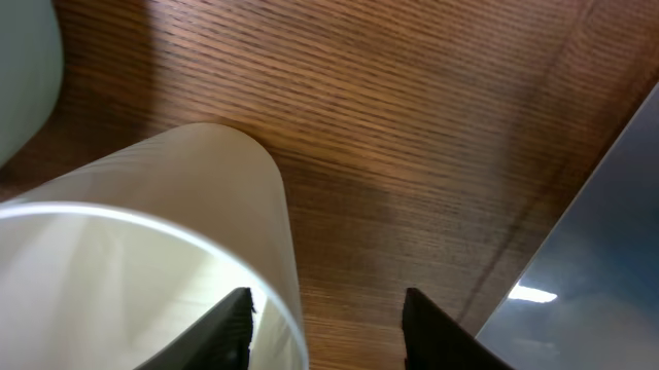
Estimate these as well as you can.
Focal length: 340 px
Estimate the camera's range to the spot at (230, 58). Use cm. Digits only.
12.3

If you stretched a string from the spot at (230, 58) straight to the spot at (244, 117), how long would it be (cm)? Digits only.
2.3

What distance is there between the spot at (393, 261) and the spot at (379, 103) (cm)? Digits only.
8.0

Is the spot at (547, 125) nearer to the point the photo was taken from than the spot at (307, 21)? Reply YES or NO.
NO

